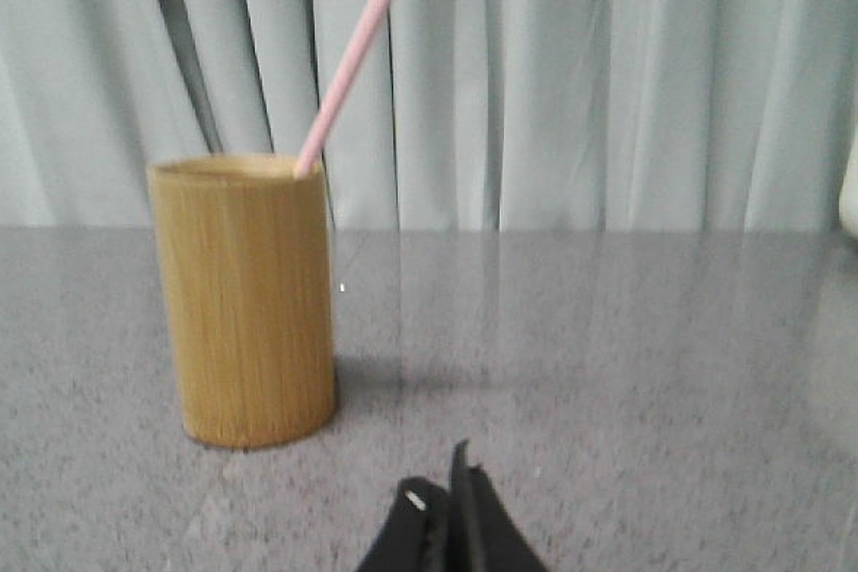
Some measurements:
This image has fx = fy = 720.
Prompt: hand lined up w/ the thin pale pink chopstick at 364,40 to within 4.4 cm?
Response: no

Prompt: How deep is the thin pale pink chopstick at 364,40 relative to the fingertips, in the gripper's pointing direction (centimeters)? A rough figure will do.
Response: 24 cm

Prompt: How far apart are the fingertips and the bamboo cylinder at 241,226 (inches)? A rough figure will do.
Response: 9 in

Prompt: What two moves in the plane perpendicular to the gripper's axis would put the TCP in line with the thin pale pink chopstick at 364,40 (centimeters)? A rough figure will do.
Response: 3 cm left, 8 cm up

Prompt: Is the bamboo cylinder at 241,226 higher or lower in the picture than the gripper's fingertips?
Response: higher

